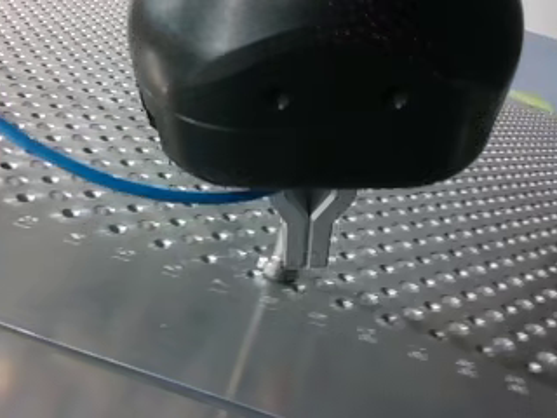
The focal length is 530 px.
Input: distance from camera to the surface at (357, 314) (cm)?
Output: 21.6 centimetres
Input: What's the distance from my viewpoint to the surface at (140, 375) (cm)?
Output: 15.7 centimetres
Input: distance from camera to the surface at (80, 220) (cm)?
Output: 21.8 centimetres
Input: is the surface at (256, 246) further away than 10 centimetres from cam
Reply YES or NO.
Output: YES
